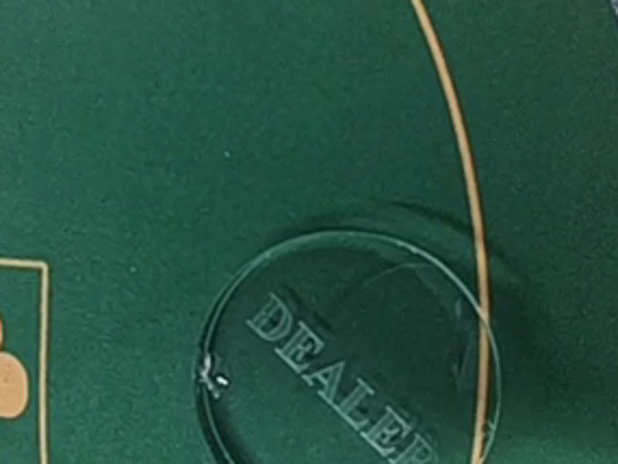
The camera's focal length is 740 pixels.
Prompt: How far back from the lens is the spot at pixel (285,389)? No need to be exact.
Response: 14 centimetres.

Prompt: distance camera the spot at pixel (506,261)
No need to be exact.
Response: 14 centimetres.

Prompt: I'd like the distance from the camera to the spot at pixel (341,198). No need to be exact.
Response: 15 centimetres.

